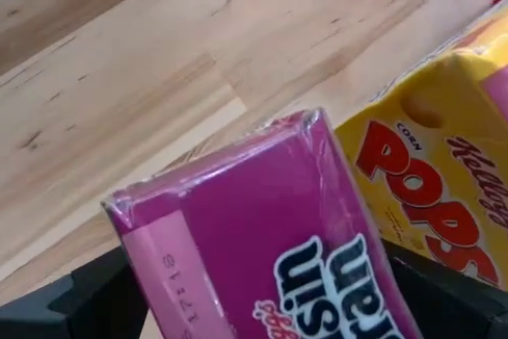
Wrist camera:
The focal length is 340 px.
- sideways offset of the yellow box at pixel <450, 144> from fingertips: 4.6 centimetres to the right.
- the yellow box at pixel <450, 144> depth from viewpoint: 8.5 centimetres.
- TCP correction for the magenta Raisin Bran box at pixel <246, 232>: 0.7 centimetres to the left and 3.0 centimetres up.
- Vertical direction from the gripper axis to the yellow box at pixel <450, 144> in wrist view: Up.
